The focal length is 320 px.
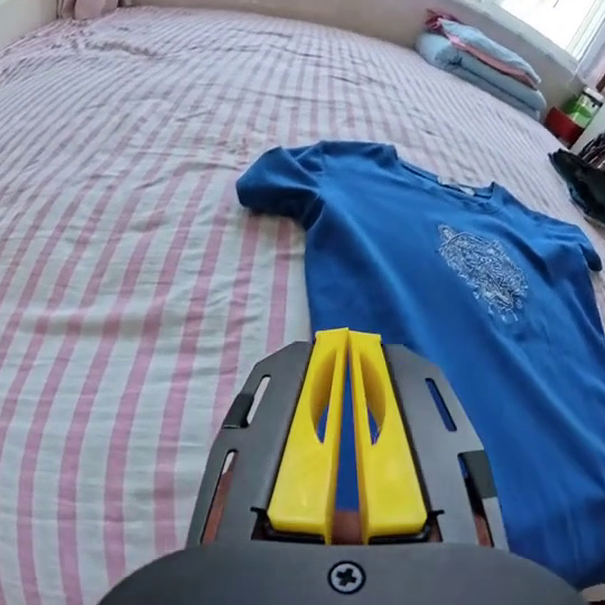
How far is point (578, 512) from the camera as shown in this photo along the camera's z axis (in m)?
0.27

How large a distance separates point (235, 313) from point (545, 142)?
1912 mm

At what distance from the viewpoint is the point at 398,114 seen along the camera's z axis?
92.3 cm

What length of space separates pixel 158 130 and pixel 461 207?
703 millimetres

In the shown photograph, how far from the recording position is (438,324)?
43.3 centimetres

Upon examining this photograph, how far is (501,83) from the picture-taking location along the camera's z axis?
1600 millimetres

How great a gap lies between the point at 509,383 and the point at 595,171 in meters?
1.38

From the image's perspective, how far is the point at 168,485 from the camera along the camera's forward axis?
0.27 metres

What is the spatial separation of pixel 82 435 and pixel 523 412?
0.57 meters

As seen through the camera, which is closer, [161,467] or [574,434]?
[161,467]

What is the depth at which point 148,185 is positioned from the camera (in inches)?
20.53

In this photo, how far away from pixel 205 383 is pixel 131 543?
0.19 metres

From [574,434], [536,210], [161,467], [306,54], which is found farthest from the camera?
[306,54]

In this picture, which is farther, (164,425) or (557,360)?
(557,360)

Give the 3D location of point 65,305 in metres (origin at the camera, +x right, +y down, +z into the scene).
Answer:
(-0.323, -0.004, 0.365)

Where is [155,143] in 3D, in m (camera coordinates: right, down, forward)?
(-0.318, -0.341, 0.599)

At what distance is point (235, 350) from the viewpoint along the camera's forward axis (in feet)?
1.24

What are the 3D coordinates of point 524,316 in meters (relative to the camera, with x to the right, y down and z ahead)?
(0.401, 0.017, 0.482)

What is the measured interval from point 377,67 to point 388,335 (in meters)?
1.44

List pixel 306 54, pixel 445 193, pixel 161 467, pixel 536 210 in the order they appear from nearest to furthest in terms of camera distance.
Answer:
pixel 161 467
pixel 445 193
pixel 536 210
pixel 306 54

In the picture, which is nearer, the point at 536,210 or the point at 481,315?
the point at 481,315

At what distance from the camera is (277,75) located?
3.105 ft

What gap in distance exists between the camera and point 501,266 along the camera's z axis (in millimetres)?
544
